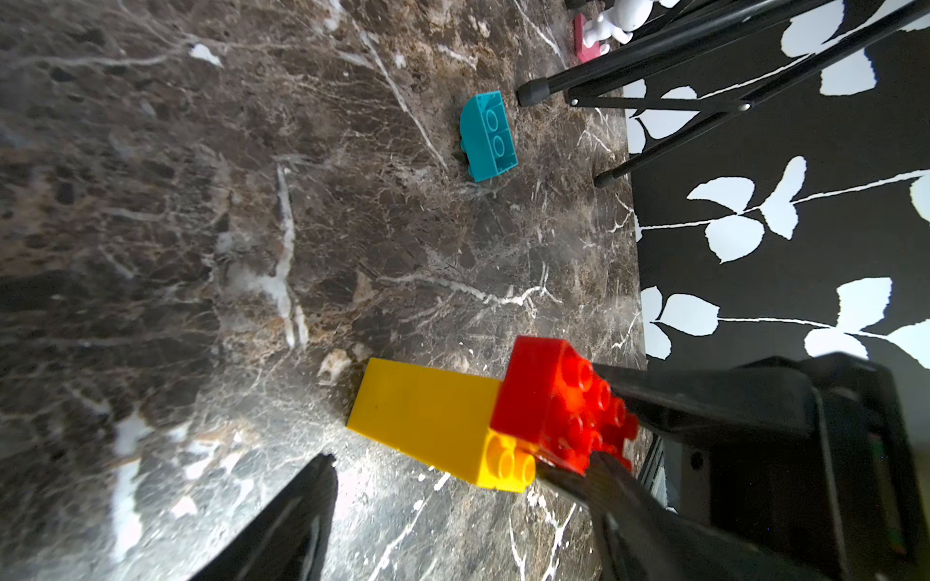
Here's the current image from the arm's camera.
find the forward offset of the tall yellow lego brick at (x=424, y=410) from the fingertips along the gripper's pointing direction
(in mm) 29 mm
From the jaws, how far left or right is the tall yellow lego brick at (x=424, y=410) (mm)? 13 mm left
